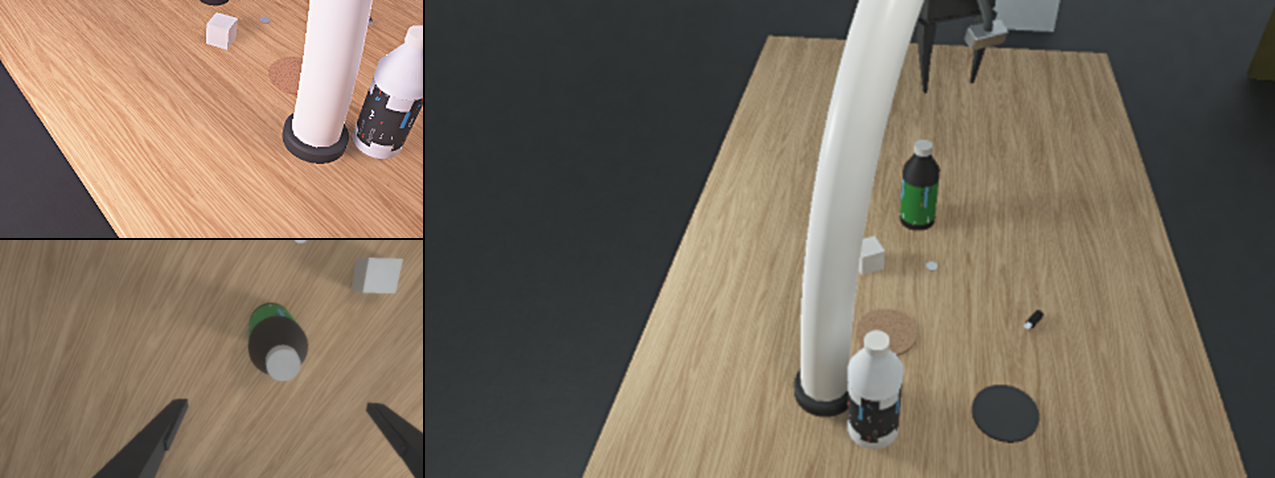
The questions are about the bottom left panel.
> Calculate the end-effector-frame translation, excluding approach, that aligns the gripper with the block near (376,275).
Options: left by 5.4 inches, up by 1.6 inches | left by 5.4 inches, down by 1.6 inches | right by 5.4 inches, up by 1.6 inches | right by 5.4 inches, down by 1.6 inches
right by 5.4 inches, up by 1.6 inches
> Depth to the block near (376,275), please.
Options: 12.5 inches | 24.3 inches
12.5 inches
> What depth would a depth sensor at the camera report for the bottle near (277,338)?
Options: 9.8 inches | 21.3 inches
9.8 inches
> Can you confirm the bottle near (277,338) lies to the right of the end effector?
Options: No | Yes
Yes
